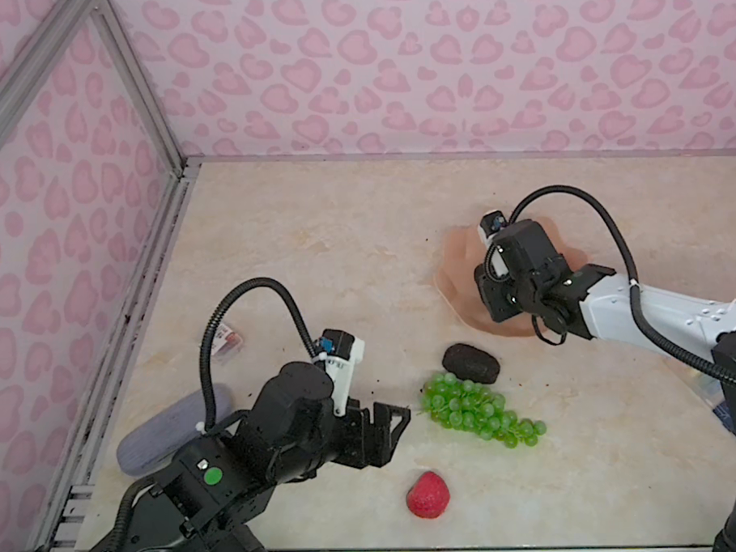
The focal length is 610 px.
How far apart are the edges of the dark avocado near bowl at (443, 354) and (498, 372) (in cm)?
8.7
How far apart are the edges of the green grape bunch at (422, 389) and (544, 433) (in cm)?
18.3
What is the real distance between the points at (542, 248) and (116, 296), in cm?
77.3
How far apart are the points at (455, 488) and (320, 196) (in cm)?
59.6
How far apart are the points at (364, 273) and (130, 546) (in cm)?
60.3
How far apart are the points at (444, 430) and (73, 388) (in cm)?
58.3
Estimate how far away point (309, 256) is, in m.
1.090
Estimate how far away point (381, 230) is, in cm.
112.0
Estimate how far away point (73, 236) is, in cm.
94.7
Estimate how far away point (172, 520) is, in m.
0.510
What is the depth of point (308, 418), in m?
0.583
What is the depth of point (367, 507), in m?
0.819
